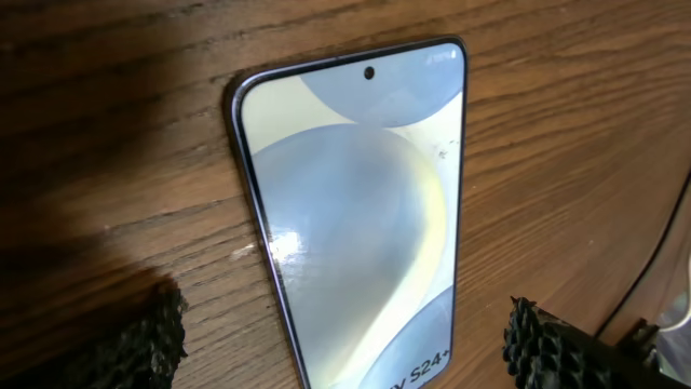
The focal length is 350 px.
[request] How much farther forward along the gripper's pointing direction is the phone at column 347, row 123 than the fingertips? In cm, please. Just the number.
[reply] 2.4
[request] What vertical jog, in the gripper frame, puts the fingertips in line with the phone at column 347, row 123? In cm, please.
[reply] 4.8 up
